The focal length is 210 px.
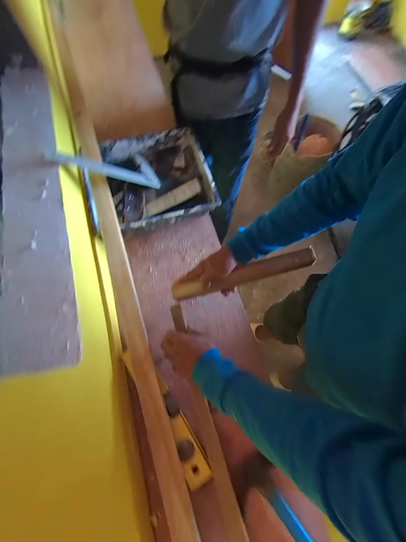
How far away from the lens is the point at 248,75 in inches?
20.86

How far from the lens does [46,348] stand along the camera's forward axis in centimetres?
32.5

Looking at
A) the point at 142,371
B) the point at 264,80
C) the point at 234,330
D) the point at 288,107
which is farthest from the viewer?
the point at 288,107

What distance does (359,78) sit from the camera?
1.833m

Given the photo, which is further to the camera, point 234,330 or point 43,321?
point 234,330

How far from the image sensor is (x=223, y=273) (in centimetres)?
42.0

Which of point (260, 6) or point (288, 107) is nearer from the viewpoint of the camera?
point (260, 6)

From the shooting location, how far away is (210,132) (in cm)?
65.9

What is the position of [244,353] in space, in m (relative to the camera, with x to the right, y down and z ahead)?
(0.092, 0.184, 0.469)

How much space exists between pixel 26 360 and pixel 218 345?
1.135ft

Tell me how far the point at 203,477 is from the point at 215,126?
2.845 ft

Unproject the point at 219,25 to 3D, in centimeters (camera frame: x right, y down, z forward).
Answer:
(3.2, -48.7, 41.8)

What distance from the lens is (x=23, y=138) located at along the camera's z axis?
44.0 centimetres

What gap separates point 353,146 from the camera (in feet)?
0.926

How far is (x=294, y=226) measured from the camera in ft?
1.258

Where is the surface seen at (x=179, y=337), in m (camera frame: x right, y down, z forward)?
(-0.046, 0.129, 0.409)

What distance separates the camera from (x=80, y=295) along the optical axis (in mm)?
481

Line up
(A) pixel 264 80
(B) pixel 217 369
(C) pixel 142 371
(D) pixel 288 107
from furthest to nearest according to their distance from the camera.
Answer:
(D) pixel 288 107, (A) pixel 264 80, (C) pixel 142 371, (B) pixel 217 369

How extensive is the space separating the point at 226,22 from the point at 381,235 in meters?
0.509

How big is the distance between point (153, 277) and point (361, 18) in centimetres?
261.9

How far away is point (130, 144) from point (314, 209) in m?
0.516

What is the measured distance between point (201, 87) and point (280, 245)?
0.455 meters

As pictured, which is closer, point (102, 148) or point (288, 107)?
point (102, 148)
